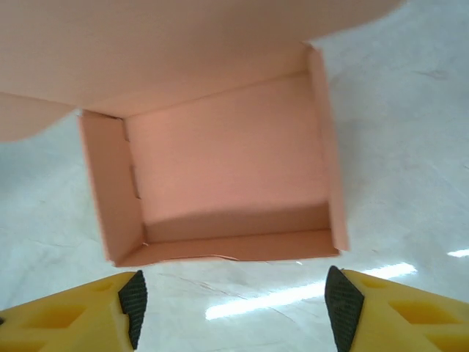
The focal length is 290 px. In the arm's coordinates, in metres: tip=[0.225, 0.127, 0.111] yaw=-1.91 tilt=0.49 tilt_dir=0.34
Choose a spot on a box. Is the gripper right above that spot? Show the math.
Box: pixel (229, 174)
Going straight down, the gripper lands at: (284, 217)
Gap right in the picture ≈ -0.038 m
Gap up in the picture ≈ 0.028 m
Picture right, in the arm's axes = (cos(yaw), sin(yaw)) = (cos(-1.91), sin(-1.91)) = (-0.333, -0.943)
Picture up, in the arm's axes = (-sin(yaw), cos(yaw)) = (0.943, -0.333)
Move = gap right * picture right + gap up * picture up = -0.038 * (-0.333, -0.943) + 0.028 * (0.943, -0.333) = (0.039, 0.027) m
Goal = tip + move = (0.225, 0.127) + (0.039, 0.027) = (0.264, 0.154) m
Distance to move = sqrt(0.039^2 + 0.027^2) = 0.047 m
Lined up (within 0.02 m)? 0.047 >= 0.02, so no
